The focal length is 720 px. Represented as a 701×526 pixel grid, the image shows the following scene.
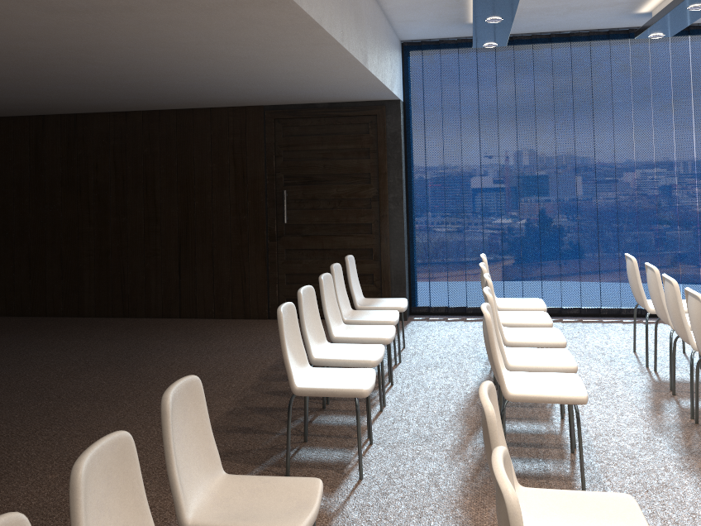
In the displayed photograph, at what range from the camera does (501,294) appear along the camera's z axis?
8.28 metres

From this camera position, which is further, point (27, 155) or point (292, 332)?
point (27, 155)

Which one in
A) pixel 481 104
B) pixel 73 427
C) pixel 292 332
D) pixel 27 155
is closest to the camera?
pixel 292 332

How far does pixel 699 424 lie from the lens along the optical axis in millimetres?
4926

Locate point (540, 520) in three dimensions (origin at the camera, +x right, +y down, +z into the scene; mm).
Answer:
(660, 882, 2729)

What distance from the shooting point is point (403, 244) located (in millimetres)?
8156

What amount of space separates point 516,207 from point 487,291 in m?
3.64

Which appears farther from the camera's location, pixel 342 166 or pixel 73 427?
pixel 342 166

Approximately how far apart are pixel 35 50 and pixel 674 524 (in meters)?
4.25

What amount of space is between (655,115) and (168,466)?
678 cm

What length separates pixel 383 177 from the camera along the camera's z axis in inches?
318

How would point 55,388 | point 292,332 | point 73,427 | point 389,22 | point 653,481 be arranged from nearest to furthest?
point 653,481, point 292,332, point 73,427, point 55,388, point 389,22

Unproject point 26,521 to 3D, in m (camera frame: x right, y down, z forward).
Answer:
(-0.79, 0.62, 1.89)

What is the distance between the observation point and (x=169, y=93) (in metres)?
6.67

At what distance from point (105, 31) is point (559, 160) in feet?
18.3

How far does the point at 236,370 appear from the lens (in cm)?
644

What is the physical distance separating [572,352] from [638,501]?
9.64 ft

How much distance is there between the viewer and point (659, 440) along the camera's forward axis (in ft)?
15.3

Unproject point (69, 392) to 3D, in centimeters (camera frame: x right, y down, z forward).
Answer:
(-221, 100, 591)

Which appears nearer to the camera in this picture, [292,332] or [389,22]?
[292,332]

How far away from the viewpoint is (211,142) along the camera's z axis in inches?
329

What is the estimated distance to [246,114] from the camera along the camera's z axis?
8.23 m

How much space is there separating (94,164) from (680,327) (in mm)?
6586
